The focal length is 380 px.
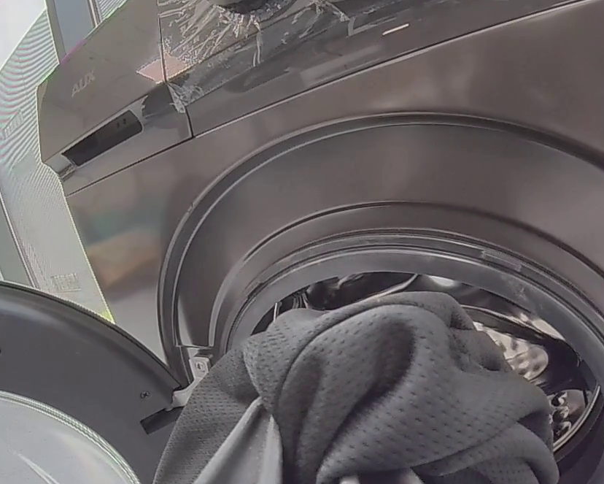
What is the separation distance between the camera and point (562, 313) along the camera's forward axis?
17.9 centimetres

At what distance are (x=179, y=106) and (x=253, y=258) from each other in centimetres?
11.6

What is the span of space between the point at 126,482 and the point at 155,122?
312 mm

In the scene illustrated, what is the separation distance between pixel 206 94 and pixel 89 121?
127 millimetres

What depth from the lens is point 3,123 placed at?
64.57 inches

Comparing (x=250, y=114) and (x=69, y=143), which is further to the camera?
(x=69, y=143)

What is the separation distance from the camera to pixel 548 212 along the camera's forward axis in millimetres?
168

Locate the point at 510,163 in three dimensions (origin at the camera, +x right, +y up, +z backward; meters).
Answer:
(0.101, 0.036, -0.166)

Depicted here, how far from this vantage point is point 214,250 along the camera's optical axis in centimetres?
27.7

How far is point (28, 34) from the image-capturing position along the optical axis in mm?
1320

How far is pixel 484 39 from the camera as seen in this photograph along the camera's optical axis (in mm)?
144

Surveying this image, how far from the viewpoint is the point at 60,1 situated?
994 mm

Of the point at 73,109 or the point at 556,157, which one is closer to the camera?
the point at 556,157

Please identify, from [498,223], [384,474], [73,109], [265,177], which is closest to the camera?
[384,474]

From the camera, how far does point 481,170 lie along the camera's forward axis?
0.574 ft

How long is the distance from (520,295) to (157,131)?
0.826 ft

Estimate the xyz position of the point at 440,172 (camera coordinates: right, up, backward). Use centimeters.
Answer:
(7.1, 3.5, -18.5)
